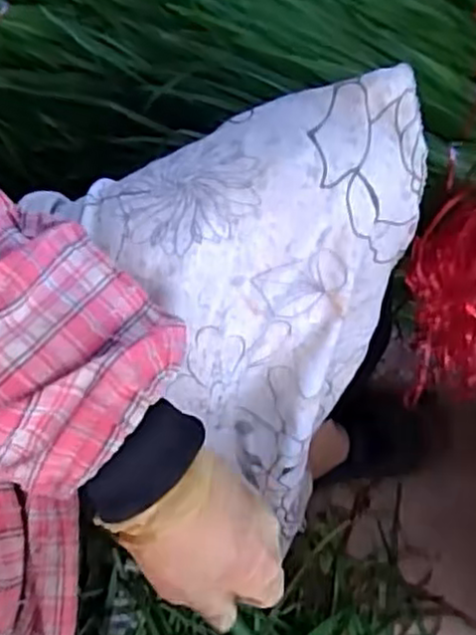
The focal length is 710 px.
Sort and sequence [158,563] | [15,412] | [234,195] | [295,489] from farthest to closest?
[295,489] > [234,195] > [158,563] > [15,412]

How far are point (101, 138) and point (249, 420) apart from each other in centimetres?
29.7

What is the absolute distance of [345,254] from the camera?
1.358ft

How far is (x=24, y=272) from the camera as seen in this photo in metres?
0.32

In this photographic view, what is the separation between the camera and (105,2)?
0.69m

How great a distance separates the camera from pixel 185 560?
1.126ft

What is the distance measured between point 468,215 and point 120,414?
0.38 meters

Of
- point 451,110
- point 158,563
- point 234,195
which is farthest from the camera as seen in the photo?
point 451,110

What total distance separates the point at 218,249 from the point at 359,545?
1.579ft

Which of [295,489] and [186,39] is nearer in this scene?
[295,489]

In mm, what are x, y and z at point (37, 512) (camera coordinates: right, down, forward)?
(-107, 104, 372)

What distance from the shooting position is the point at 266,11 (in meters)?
0.68

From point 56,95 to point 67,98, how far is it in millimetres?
12

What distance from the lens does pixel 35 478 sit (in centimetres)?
31.9

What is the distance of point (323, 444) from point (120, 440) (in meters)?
0.41

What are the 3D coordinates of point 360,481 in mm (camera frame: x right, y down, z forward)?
(132, 179, 790)

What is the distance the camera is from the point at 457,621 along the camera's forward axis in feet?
2.46

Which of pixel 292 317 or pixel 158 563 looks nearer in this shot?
pixel 158 563

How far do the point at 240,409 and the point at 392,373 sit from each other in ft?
1.22

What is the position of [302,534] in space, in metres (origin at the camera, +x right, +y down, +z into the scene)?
(0.066, 0.228, 0.754)

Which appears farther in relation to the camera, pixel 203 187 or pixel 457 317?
pixel 457 317

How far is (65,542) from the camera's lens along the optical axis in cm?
36.5

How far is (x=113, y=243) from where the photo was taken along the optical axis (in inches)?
15.53
